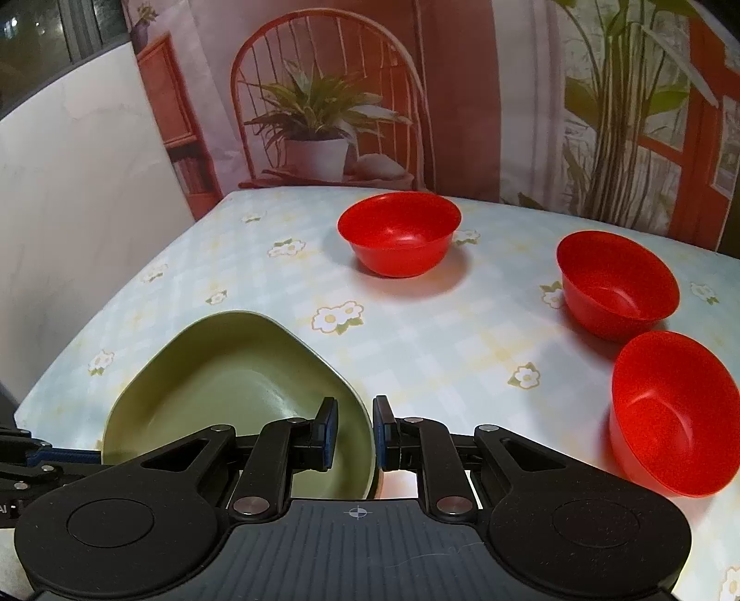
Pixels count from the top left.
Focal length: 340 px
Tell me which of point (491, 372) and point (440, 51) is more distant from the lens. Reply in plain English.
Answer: Of point (491, 372) and point (440, 51), the one sitting further away is point (440, 51).
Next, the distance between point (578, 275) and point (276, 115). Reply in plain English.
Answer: The vector from point (578, 275) to point (276, 115) has a length of 584mm.
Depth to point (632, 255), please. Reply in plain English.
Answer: In camera coordinates, point (632, 255) has a depth of 237mm.
